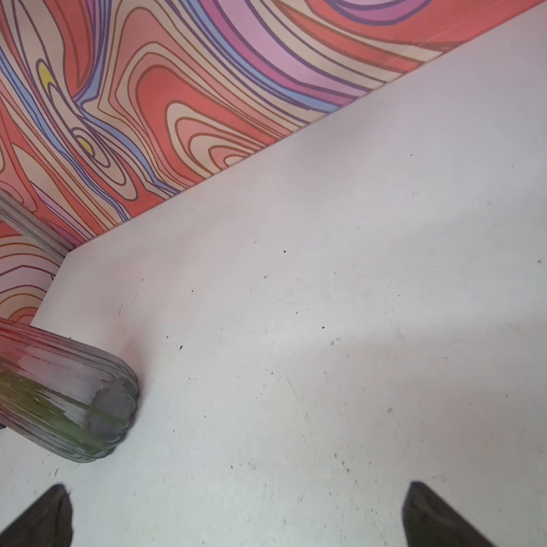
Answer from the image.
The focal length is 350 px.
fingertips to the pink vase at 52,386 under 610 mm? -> Yep
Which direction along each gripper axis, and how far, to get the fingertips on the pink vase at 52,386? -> Left 152 mm / down 114 mm / forward 185 mm
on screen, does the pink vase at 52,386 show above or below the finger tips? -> Above
